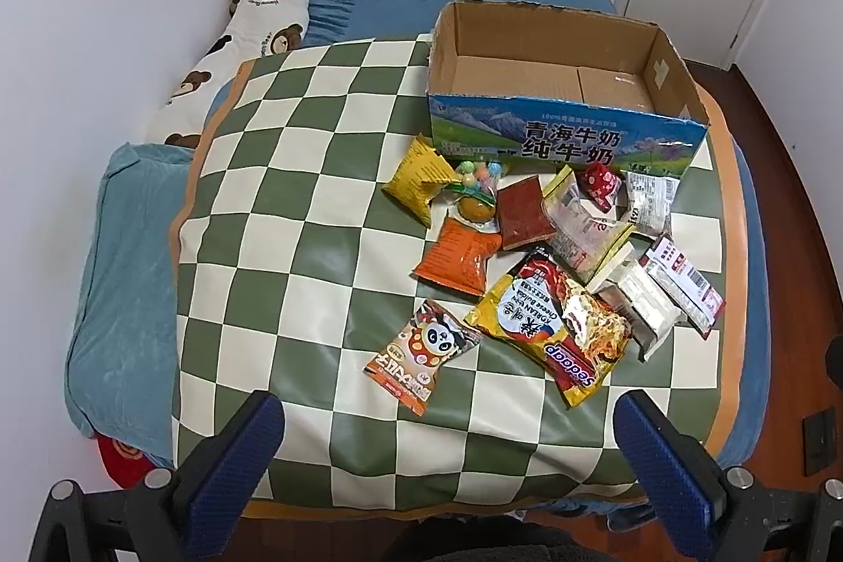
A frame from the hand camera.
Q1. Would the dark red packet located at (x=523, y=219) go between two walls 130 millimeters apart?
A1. yes

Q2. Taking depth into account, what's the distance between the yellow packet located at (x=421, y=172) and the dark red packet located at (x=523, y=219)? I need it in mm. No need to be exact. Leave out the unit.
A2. 134

